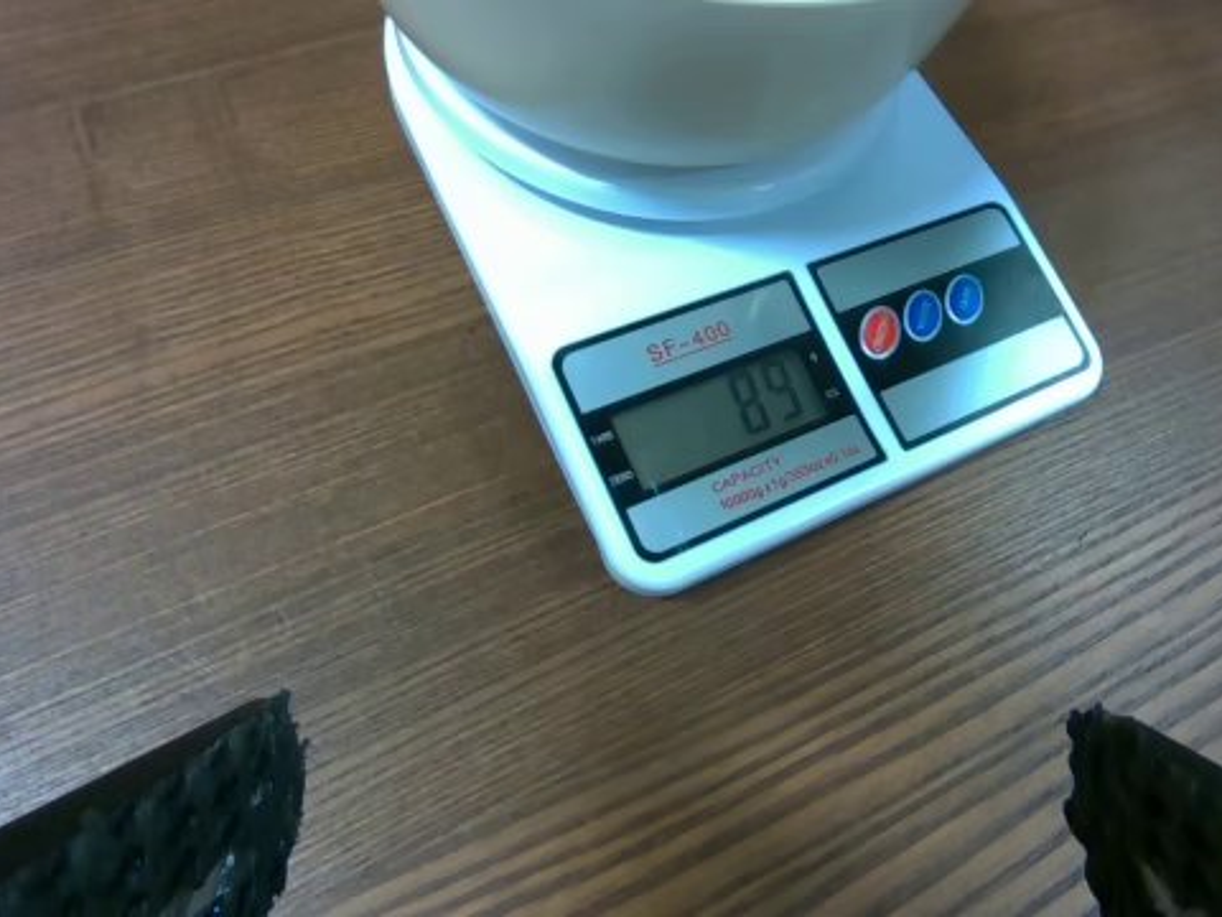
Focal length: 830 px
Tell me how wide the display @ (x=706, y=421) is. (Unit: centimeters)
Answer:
1.9 cm.
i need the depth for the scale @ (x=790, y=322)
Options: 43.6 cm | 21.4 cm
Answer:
21.4 cm
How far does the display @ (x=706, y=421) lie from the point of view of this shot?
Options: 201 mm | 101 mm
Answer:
201 mm
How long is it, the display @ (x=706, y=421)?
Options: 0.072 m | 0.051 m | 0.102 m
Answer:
0.051 m
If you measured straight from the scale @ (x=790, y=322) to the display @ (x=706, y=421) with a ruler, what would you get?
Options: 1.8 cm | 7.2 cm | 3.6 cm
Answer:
3.6 cm
